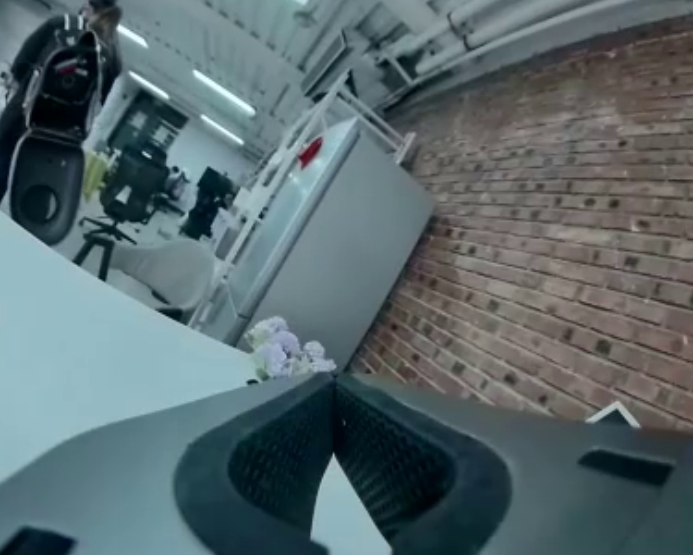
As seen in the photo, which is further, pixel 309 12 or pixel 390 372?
pixel 309 12

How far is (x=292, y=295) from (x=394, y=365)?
1.610 ft

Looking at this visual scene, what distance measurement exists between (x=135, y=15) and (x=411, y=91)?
457.4cm

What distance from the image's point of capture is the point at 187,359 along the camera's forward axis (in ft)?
1.398

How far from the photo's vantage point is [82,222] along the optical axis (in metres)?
2.119

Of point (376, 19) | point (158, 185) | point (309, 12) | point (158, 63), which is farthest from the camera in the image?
point (158, 63)

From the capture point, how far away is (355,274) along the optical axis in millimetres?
1122

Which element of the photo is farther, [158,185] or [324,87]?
[324,87]

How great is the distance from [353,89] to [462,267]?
1827mm

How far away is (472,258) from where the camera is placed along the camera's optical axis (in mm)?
1043

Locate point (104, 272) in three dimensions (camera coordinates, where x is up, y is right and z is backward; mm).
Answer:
(-12, -980, -924)

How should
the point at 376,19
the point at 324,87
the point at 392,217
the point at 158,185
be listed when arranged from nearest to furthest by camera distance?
1. the point at 392,217
2. the point at 376,19
3. the point at 158,185
4. the point at 324,87

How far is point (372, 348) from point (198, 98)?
4.834 metres

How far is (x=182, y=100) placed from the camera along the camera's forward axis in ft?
11.937

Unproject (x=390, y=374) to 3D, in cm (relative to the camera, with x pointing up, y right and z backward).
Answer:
(-38.9, 17.7, -110.9)

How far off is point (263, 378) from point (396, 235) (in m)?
0.826

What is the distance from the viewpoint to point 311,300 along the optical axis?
1069 millimetres

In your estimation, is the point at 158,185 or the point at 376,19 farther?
the point at 158,185

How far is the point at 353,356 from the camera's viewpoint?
4.357 feet

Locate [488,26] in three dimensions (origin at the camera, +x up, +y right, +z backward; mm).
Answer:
(1325, 806, -1079)

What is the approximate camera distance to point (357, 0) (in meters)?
1.607

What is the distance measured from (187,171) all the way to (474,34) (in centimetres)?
460.2

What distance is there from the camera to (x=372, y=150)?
1011 millimetres
